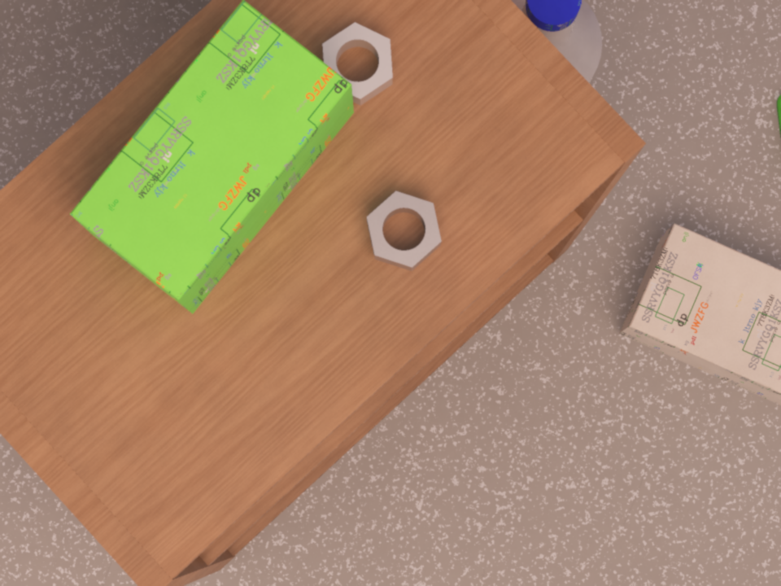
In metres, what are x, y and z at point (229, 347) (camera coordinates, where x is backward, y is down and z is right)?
(-1.015, 0.026, -0.077)

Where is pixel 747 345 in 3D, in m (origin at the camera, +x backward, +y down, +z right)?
(-1.389, 0.034, 0.232)

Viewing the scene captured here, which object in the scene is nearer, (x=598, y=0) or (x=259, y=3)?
(x=259, y=3)

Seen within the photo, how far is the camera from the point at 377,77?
1.011 meters

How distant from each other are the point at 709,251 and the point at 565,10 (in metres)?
0.283

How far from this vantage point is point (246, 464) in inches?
39.76

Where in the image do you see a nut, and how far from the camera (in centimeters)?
(407, 207), 100.5 centimeters

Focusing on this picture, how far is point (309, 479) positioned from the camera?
4.690 ft

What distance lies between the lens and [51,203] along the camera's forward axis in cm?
102.2

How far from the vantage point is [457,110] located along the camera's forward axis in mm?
1027

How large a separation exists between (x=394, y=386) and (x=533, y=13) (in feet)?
0.745

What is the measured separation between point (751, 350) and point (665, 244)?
88mm

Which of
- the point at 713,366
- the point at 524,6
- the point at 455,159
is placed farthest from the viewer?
the point at 713,366

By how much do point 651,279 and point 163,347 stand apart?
0.470 metres

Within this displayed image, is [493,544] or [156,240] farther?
[493,544]

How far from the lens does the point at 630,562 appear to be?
1439mm

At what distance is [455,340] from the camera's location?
1439 millimetres

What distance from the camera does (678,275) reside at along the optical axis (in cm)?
139.3
